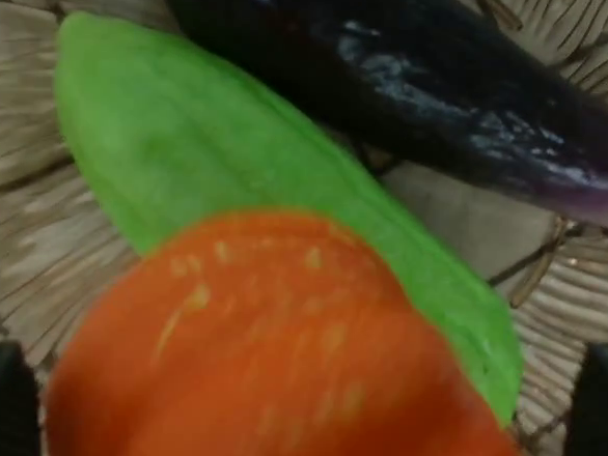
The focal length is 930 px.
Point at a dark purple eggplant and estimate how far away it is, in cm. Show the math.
Position in the image: (397, 64)
Edges: (385, 149), (475, 13)
Size in pixels = √((475 - 385)² + (149 - 13)²) = 163 px
Physical size ≈ 3.3 cm
Distance = focal length · physical size / size in pixels = 930 · 3.3 / 163 = 18.8 cm
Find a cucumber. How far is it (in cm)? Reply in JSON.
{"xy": [159, 126], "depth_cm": 17.6}
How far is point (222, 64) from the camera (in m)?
0.18
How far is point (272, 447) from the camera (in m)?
0.09
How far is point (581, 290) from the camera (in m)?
0.23
